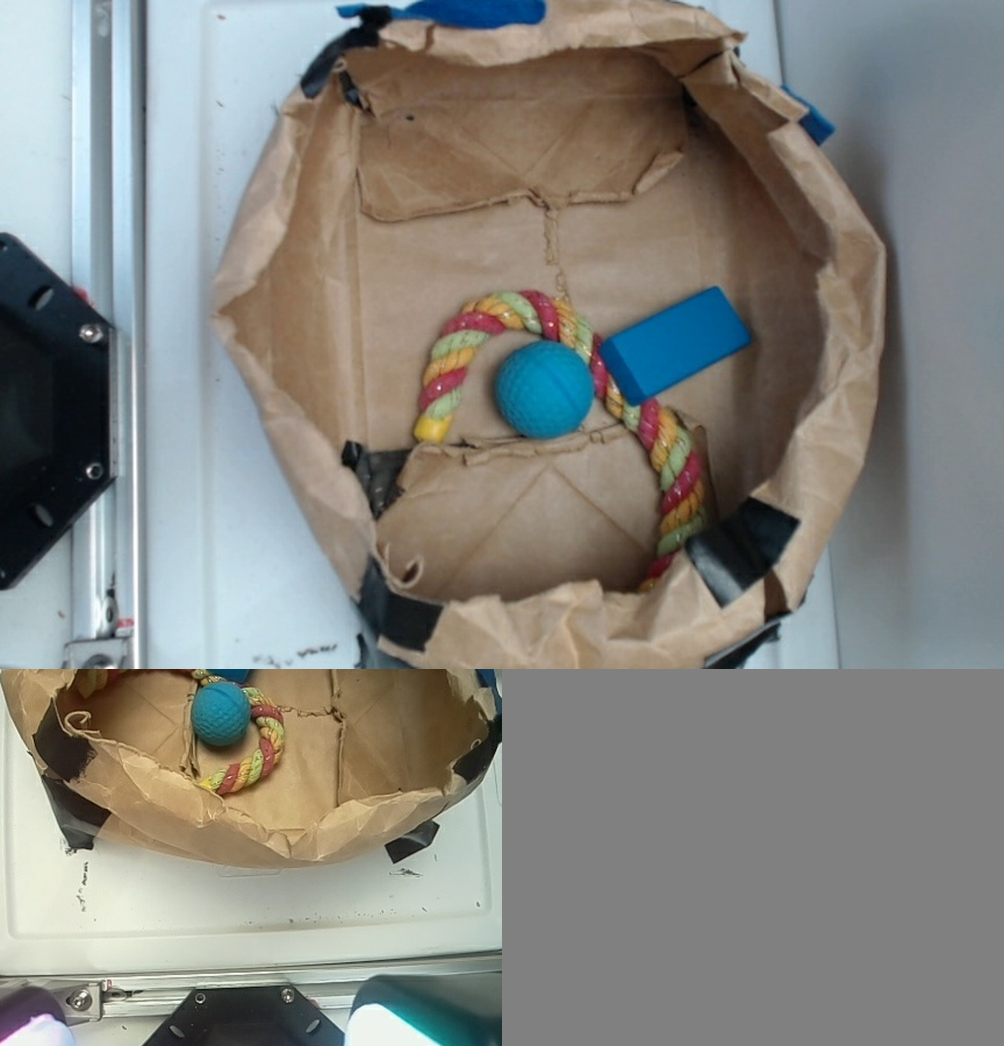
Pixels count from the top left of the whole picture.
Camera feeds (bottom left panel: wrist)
Estimate how far from the lens the white plastic lid located at column 283, row 911 is.
[1] 27.7 cm
[2] 55.8 cm
1
Taking 60 cm as the threshold, is the point at column 223, row 795 beyond it from the camera?
[1] Yes
[2] No
2
How far would I have to move to get from the point at column 168, row 981 to the white plastic lid located at column 283, row 911 in a straight line?
[1] 18.2 cm
[2] 9.6 cm
2
Please report the distance between the lens and the point at column 192, row 883.
[1] 27.3 cm
[2] 9.0 cm
[3] 15.7 cm
1
